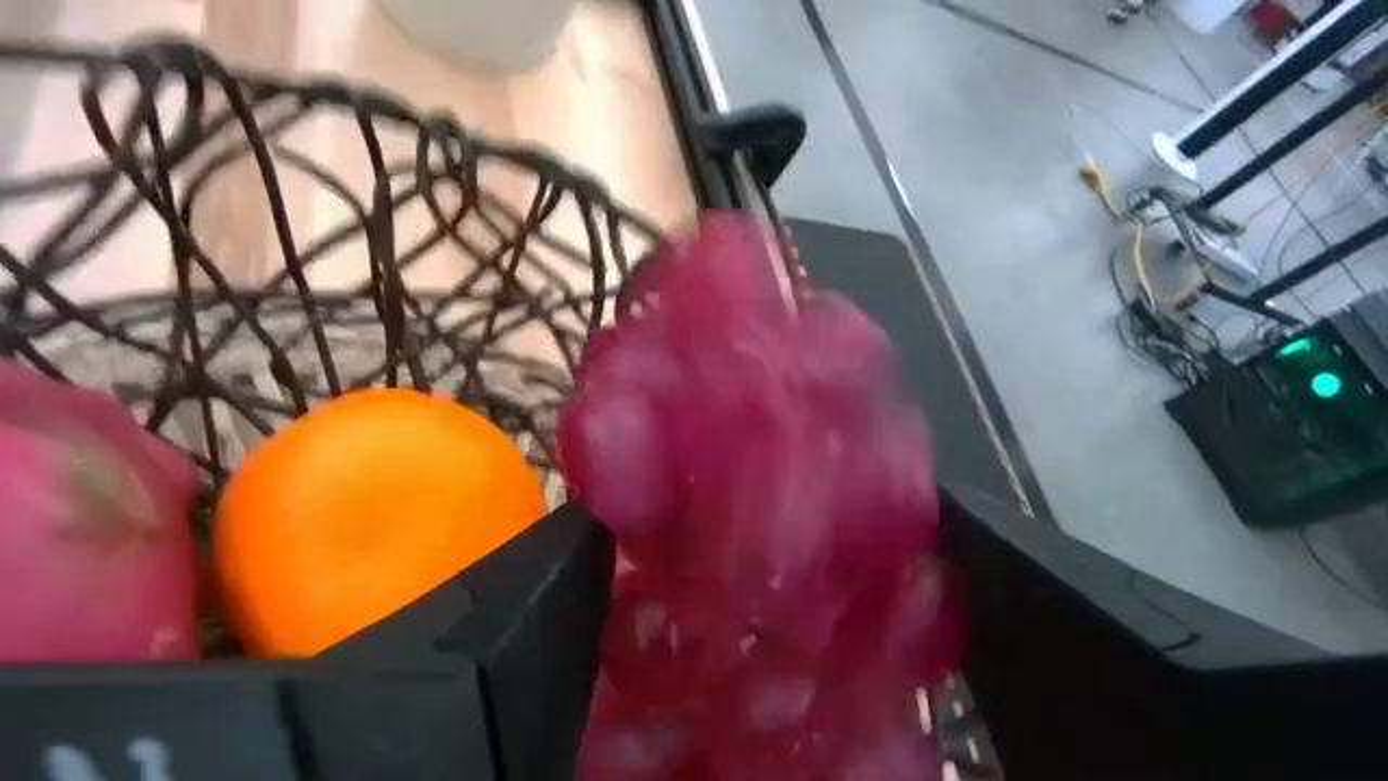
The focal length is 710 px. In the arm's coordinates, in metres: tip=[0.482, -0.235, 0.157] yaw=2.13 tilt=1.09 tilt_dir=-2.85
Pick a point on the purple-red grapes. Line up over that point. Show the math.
Purple-red grapes: at (747, 478)
Going straight down, the gripper lands at: (767, 514)
Gap right in the picture ≈ -0.014 m
Gap up in the picture ≈ -0.008 m (measured in the arm's xy plane; from this camera angle, the point appears above the landing spot)
Picture right, in the arm's axes = (cos(yaw), sin(yaw)) = (cos(2.13), sin(2.13)) = (-0.531, 0.848)
Picture up, in the arm's axes = (-sin(yaw), cos(yaw)) = (-0.848, -0.531)
Move = gap right · picture right + gap up · picture up = -0.014 · (-0.531, 0.848) + (-0.008) · (-0.848, -0.531) = (0.014, -0.008) m
Target = tip + move = (0.482, -0.235) + (0.014, -0.008) = (0.496, -0.243) m
Length of the move = √(0.014² + (-0.008)²) = 0.016 m
Already lined up (within 0.02 m)? 0.016 < 0.02, so yes
